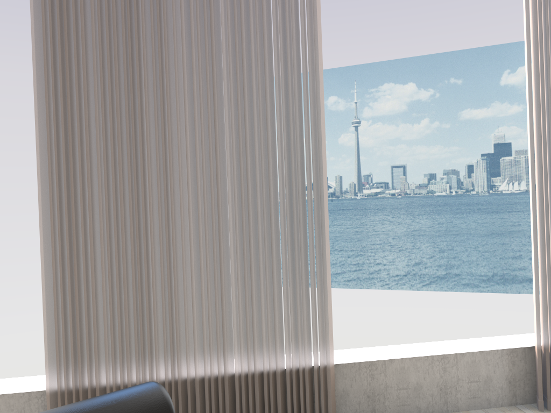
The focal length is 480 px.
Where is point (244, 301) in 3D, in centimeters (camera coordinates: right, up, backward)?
(-12, -39, -193)

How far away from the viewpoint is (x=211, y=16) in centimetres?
188

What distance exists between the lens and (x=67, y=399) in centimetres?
180

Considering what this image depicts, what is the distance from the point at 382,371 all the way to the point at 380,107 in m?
30.1

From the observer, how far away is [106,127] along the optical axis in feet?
5.99

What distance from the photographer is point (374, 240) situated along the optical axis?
30987mm

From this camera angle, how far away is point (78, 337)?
181 cm

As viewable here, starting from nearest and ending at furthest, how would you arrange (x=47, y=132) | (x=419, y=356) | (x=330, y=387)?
(x=47, y=132), (x=330, y=387), (x=419, y=356)

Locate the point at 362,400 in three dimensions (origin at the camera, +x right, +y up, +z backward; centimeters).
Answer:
(37, -83, -205)

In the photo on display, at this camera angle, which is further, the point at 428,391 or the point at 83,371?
the point at 428,391

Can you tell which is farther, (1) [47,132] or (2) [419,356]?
(2) [419,356]

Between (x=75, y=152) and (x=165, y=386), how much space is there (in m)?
0.97

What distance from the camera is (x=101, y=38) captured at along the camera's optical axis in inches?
71.7

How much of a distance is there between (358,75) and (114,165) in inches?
1224

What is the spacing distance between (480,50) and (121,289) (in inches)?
1223

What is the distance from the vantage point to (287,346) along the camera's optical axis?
1.92m

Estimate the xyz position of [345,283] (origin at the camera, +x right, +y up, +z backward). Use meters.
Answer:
(4.64, -5.10, -31.76)

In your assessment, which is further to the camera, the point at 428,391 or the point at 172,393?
the point at 428,391

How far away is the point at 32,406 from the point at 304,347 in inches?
42.8

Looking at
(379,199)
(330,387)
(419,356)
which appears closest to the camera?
(330,387)

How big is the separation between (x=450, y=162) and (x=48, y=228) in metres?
29.8

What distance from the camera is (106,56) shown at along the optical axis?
1.84 m

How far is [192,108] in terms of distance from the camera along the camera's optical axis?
189 centimetres
